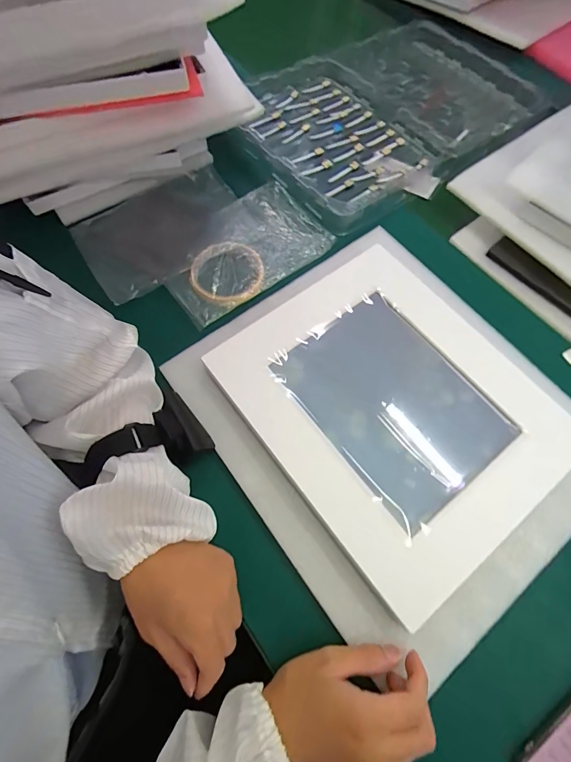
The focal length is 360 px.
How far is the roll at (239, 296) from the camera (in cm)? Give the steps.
Endpoints: (189, 274), (264, 274)
Physical size ≈ 9.1 cm
Size in the image = 264 − 189 = 75 px
Distance from the camera = focal length × physical size / size in the image = 360 × 9.1 / 75 = 43.7 cm
